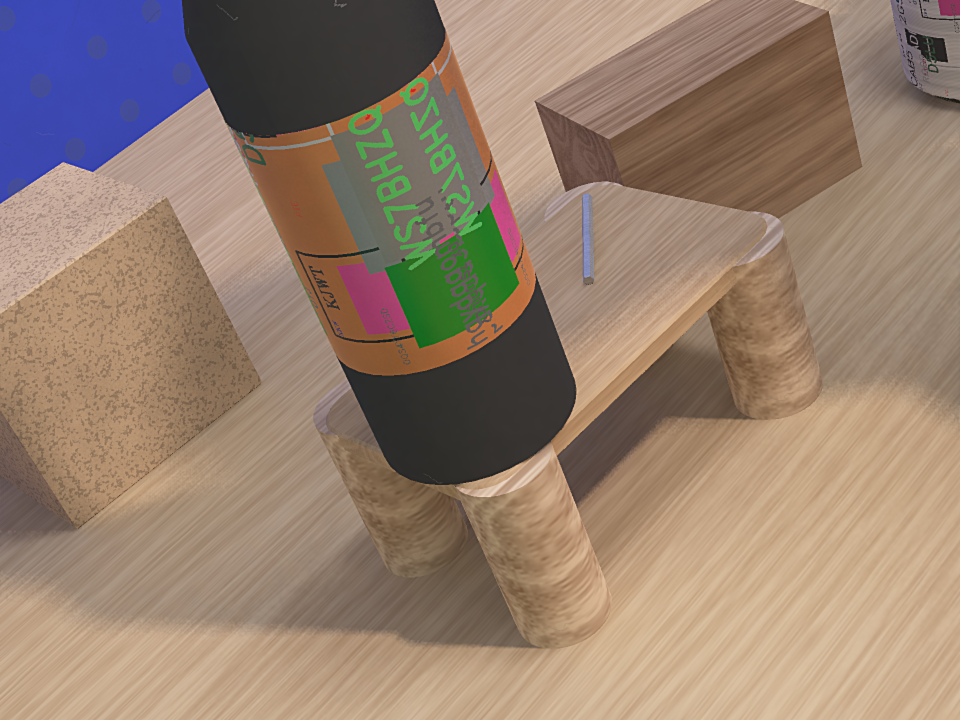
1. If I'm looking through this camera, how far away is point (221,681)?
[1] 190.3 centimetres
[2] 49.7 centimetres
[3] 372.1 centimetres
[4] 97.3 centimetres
2
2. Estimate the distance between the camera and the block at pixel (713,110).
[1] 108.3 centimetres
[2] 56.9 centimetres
2
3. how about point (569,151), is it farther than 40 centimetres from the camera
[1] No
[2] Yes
2
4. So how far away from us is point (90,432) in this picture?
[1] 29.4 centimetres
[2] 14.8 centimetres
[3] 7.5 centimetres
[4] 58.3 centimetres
4
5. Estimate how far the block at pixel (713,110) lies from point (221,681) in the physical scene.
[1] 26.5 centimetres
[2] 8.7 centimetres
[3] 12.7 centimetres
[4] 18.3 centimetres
1
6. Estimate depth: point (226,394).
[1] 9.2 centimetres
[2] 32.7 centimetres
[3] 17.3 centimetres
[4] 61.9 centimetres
4
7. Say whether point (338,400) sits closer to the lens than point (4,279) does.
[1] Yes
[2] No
1
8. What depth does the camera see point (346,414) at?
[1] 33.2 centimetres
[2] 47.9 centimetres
2
